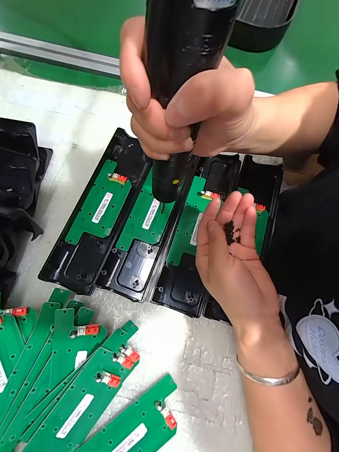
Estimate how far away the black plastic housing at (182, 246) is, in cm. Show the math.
Opposite edges: (225, 154), (175, 310)
Actual size ~ 24.0 cm
Apparent size = sqrt((225 - 175)**2 + (310 - 154)**2) = 164 px
Focal length ~ 190 px
Depth = focal length * actual size / apparent size = 190 * 24.0 / 164 = 27.8 cm
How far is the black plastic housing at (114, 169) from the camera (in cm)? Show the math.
Opposite edges: (137, 140), (63, 287)
Actual size ~ 24.0 cm
Apparent size = sqrt((137 - 63)**2 + (287 - 140)**2) = 165 px
Depth = focal length * actual size / apparent size = 190 * 24.0 / 165 = 27.6 cm
